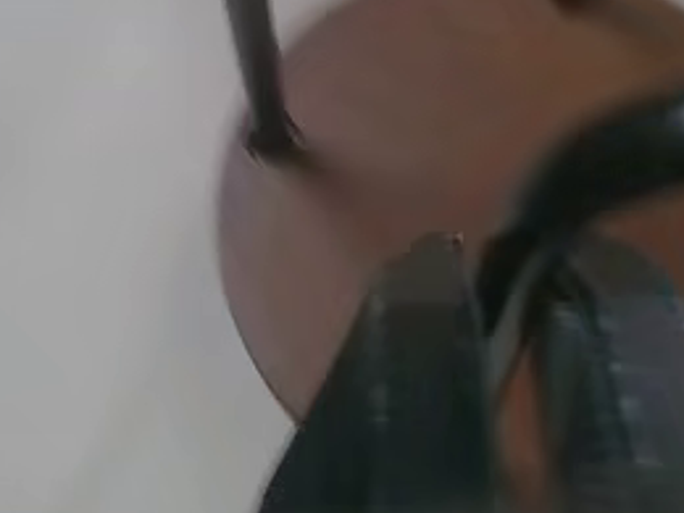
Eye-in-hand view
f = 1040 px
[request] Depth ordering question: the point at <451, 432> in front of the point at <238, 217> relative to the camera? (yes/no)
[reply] yes
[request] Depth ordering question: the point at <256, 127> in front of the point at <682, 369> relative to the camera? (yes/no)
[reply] no
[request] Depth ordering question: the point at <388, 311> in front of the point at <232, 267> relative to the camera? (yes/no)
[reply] yes
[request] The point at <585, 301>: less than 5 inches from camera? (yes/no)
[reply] yes
